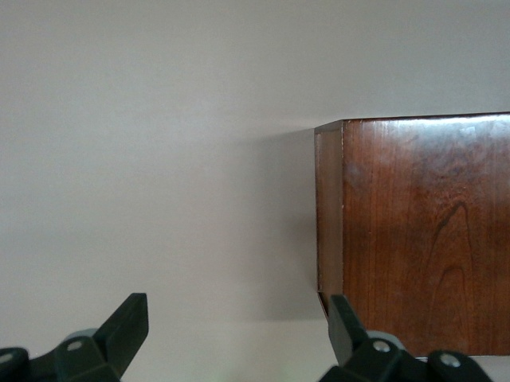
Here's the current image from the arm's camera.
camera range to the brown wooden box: 41 centimeters
